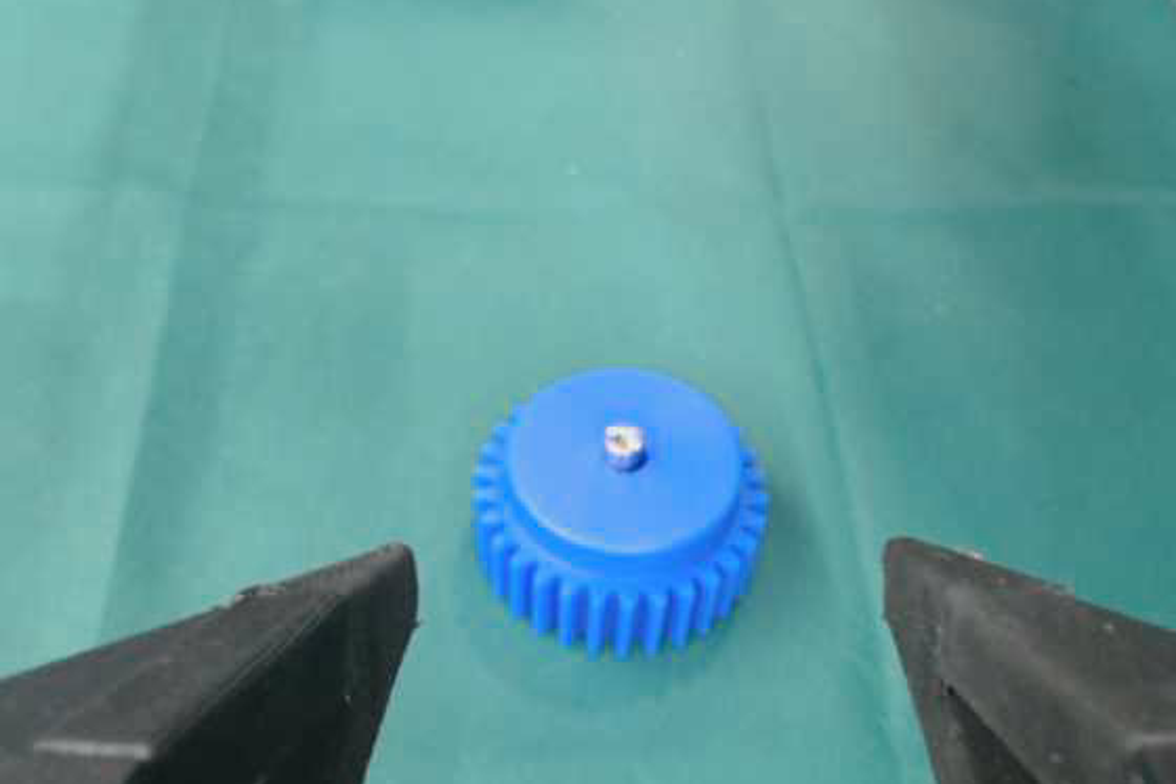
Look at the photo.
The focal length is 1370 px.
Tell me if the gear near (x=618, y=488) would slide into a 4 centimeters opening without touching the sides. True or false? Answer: false
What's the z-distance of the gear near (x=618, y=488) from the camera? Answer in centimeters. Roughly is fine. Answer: 41 centimeters
